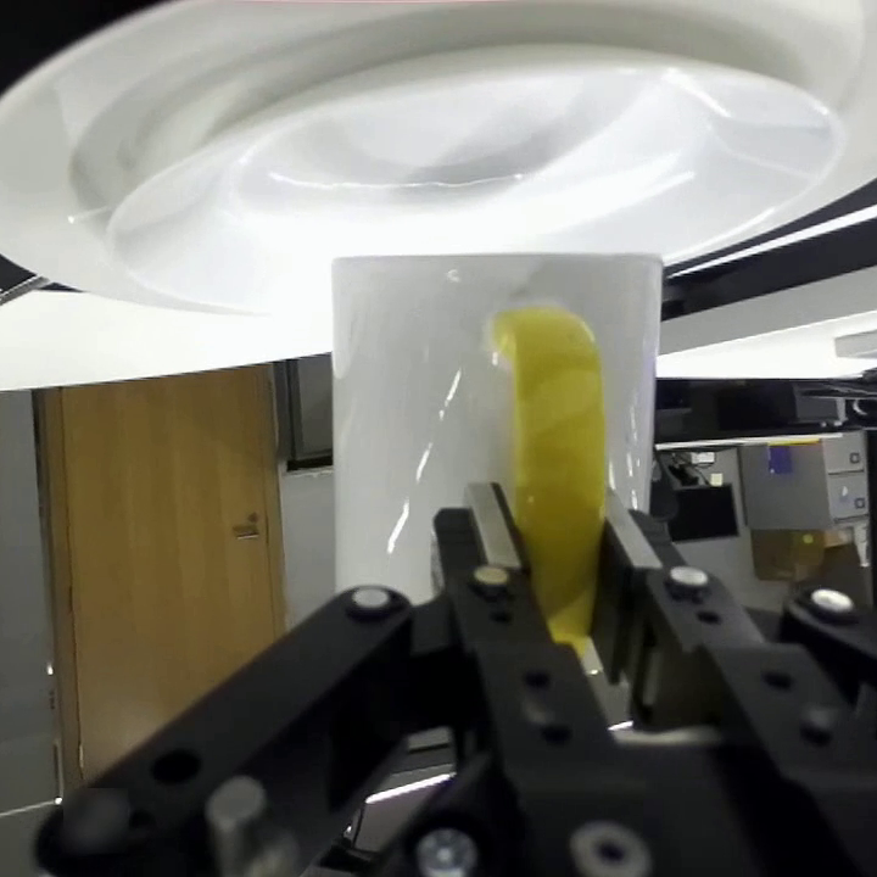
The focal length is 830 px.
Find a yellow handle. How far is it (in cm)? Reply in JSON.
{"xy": [543, 339], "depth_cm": 15.2}
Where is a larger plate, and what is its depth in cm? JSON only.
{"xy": [246, 138], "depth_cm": 15.3}
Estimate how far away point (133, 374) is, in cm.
60.8
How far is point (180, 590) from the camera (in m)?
3.774
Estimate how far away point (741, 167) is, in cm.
22.5
